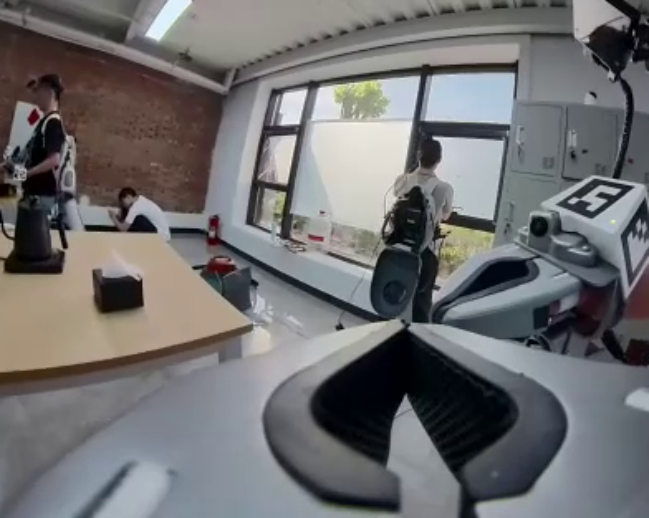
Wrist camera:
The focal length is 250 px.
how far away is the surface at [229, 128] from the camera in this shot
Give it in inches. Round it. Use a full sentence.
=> The camera is separated from the surface at [229, 128] by 154 in.
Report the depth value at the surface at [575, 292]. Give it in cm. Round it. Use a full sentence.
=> Relative to the camera, the surface at [575, 292] sits at a depth of 12 cm.
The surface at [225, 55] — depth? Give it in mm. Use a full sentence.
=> The surface at [225, 55] is at a depth of 3108 mm.
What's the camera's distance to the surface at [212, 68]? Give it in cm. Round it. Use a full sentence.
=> The surface at [212, 68] appears at a camera distance of 364 cm.
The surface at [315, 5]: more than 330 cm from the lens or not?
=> no
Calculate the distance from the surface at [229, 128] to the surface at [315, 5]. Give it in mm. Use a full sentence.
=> The vector from the surface at [229, 128] to the surface at [315, 5] has a length of 2641 mm.
